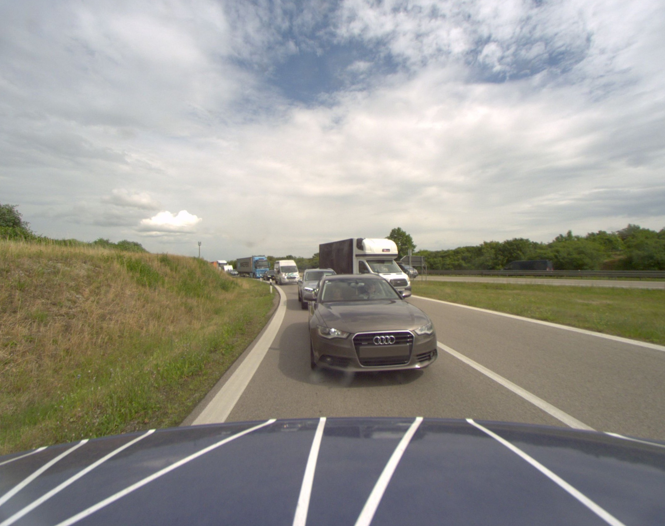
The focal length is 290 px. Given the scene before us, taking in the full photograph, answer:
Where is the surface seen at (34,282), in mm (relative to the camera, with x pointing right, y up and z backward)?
(-7863, -524, -7236)

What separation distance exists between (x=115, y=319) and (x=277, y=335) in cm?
497

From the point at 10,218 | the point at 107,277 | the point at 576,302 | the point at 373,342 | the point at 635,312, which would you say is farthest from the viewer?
the point at 10,218

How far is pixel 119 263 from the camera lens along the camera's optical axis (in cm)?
1356

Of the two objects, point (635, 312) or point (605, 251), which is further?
point (605, 251)

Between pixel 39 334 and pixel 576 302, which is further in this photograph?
pixel 576 302

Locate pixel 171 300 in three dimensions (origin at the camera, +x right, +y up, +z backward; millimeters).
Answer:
(-7100, -1651, -12263)

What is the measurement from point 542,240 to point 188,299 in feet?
226

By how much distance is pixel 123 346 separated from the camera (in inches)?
273

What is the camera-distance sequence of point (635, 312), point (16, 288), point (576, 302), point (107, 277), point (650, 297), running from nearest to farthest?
point (16, 288)
point (107, 277)
point (635, 312)
point (576, 302)
point (650, 297)

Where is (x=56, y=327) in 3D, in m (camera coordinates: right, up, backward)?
(-6.43, -1.49, -6.36)

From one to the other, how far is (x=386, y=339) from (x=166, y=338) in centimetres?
761

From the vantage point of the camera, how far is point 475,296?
18.1m

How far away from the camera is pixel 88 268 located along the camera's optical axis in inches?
413

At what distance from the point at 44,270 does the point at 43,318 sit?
3.00 m

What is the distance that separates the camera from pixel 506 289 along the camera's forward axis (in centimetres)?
2188

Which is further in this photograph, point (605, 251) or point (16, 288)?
point (605, 251)

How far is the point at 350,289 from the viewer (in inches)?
217

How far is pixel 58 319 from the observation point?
6.65 m

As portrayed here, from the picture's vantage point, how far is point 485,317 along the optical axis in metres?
9.35

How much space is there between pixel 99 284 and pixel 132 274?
10.4 feet

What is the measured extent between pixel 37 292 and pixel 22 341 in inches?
88.5

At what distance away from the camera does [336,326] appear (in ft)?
13.2
